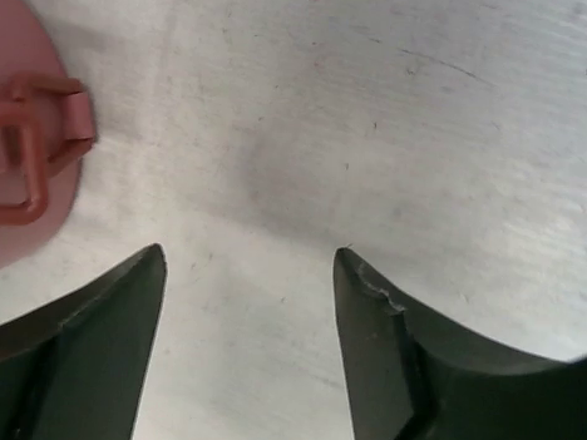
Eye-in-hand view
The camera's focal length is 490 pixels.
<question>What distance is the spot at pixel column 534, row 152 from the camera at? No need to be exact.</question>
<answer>Looks like 16 centimeters.</answer>
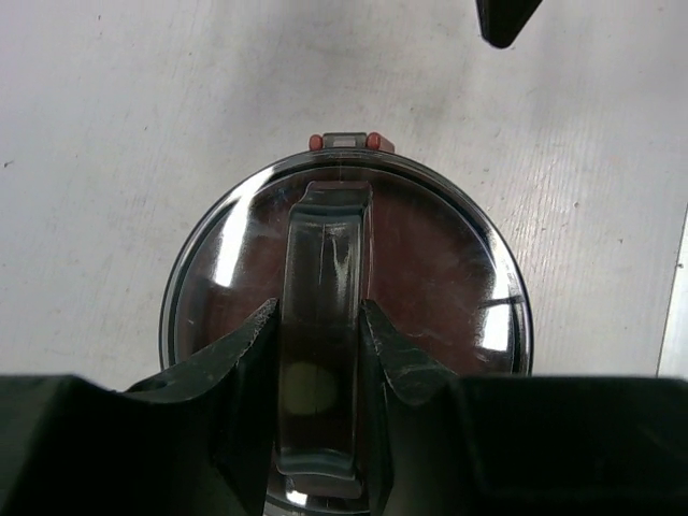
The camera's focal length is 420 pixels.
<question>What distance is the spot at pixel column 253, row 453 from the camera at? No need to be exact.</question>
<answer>Looks like 9 centimeters.</answer>
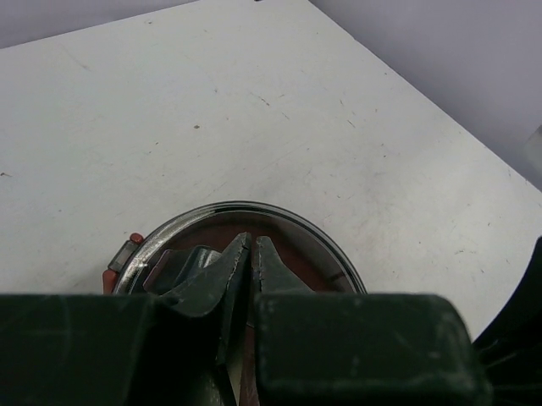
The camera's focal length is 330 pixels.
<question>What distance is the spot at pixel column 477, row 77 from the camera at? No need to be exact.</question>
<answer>Looks like 56 centimeters.</answer>
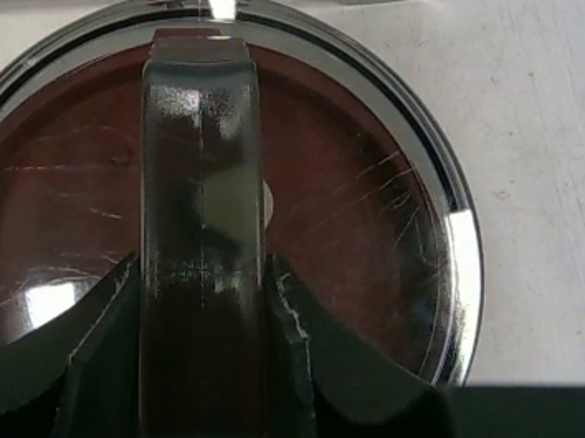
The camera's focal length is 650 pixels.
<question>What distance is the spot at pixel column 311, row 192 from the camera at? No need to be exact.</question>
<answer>Looks like 17 centimeters.</answer>
